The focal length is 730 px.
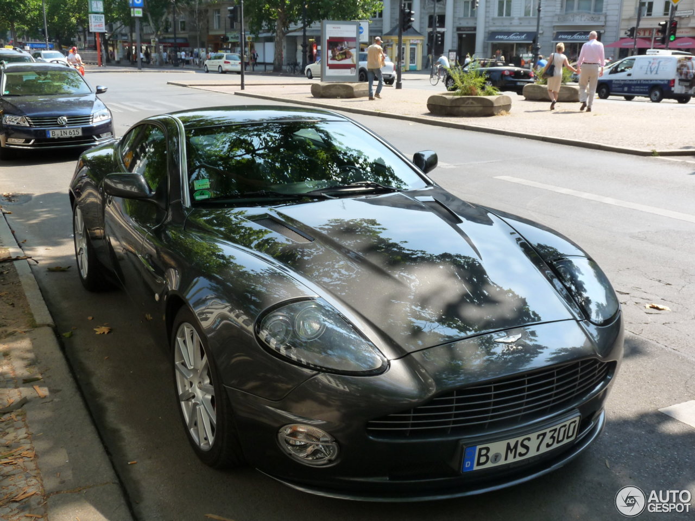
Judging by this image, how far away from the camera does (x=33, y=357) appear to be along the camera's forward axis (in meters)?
4.18

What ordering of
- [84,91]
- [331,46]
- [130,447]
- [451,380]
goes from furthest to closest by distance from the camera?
[331,46] > [84,91] > [130,447] > [451,380]

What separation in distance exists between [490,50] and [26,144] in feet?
204

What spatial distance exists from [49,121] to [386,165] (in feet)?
30.6

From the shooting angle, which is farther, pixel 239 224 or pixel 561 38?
pixel 561 38

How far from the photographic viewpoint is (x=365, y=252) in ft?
10.5

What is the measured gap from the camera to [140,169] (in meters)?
4.43

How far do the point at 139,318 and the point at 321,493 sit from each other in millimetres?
1910

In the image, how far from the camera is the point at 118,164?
4945mm

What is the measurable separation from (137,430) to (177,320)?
2.23 ft

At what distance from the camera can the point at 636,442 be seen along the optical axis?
3.28 m

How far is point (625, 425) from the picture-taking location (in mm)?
3439

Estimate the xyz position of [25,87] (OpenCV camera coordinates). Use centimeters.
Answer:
(-574, -308, 1294)

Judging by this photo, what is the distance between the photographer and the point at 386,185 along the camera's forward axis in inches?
166

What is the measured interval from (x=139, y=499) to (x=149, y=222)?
1493 millimetres

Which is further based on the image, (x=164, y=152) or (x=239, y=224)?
(x=164, y=152)

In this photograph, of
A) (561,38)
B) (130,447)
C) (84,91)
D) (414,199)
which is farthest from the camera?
(561,38)

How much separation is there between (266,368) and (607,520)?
1.41m

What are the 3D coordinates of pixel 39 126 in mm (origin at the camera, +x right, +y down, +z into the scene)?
(-5054, -2195, 11914)

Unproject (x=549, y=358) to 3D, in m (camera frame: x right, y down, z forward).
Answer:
(0.74, 0.36, 2.66)

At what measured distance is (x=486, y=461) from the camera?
8.35 feet

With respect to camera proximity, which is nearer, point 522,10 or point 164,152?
point 164,152

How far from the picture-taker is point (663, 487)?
295 cm
